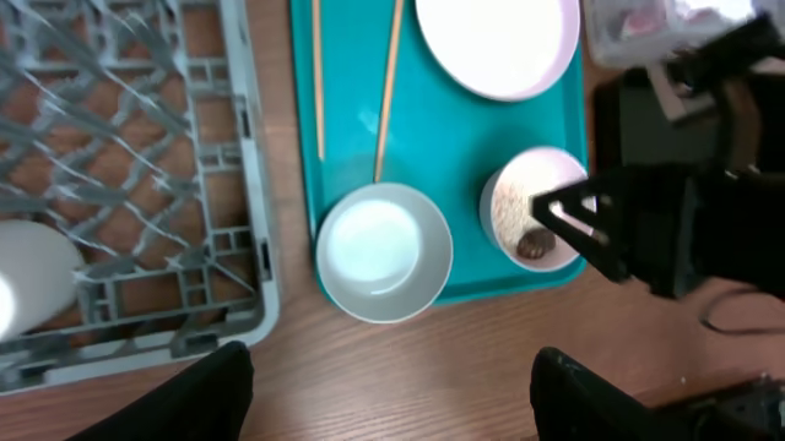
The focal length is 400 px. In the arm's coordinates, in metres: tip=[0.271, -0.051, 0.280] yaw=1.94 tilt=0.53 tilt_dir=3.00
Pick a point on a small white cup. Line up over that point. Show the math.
Small white cup: pixel (30, 276)
Spot straight below the gripper: (307, 258)
Offset right in the image ≈ -0.172 m
Offset up in the image ≈ -0.001 m
Image right, in the arm's axes = (cos(yaw), sin(yaw)) = (cos(1.94), sin(1.94)) = (-0.361, 0.933)
Image up, in the arm's axes = (-sin(yaw), cos(yaw)) = (-0.933, -0.361)
Move = offset right · image right + offset up · image up = -0.172 · (-0.361, 0.933) + (-0.001) · (-0.933, -0.361) = (0.063, -0.160) m
Target = tip + move = (0.271, -0.051) + (0.063, -0.160) = (0.334, -0.211) m
Distance to move = √(0.063² + (-0.160)²) = 0.172 m
Already lined up (within 0.02 m)? 0.172 ≥ 0.02, so no
